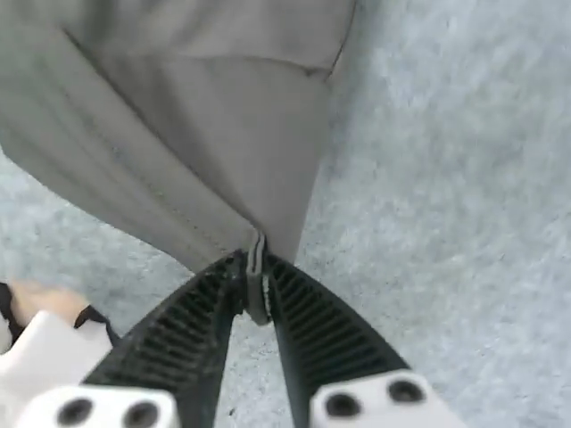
Prompt: please estimate depth for the surface at (x=393, y=323)
Response: 9.4 inches

Prompt: Am I right that the surface at (x=214, y=274) is closer to the camera than the surface at (x=453, y=85), or not?
Response: yes

Prompt: Out of the surface at (x=15, y=94) and the surface at (x=424, y=111), which is closer in?
Response: the surface at (x=15, y=94)

Prompt: I'm checking: the surface at (x=415, y=61) further than 4 inches from the camera?
Response: yes

Prompt: Report the point-to-point distance between the surface at (x=393, y=323) and the surface at (x=415, y=61).
Response: 5.7 inches

Prompt: Can you estimate how far the surface at (x=424, y=111) is from the surface at (x=453, y=85)?
Response: 0.7 inches

